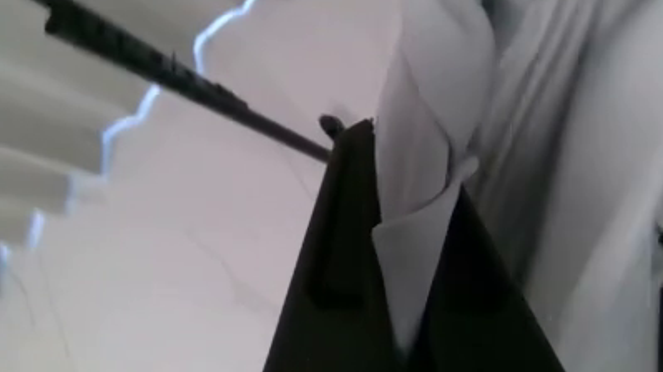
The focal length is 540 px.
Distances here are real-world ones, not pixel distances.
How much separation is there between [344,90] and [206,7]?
459mm

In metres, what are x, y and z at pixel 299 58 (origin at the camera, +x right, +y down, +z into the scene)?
(-0.076, -0.305, 1.287)

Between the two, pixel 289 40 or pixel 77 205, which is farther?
pixel 77 205

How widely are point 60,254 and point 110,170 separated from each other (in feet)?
0.914

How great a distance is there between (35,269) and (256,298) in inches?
30.64

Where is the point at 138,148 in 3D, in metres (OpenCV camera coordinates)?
(-0.528, -0.103, 1.482)

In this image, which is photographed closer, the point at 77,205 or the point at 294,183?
the point at 294,183

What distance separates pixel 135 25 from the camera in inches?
51.02

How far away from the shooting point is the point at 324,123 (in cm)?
117.6

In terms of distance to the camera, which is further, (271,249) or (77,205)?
(77,205)

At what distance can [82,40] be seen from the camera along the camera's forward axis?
0.508 metres

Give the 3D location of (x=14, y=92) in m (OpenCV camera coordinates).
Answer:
(-0.744, -0.221, 1.257)

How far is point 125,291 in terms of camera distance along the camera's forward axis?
138.7cm

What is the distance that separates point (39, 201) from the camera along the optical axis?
148.7cm

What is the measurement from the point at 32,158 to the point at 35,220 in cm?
28.6

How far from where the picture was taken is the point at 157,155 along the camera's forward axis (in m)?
1.440

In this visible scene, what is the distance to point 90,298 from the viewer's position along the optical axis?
1.438 m

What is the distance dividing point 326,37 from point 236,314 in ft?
2.189

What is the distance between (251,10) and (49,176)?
2.321ft

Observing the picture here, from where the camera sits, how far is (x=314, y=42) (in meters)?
1.276

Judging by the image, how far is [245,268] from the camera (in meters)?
1.233
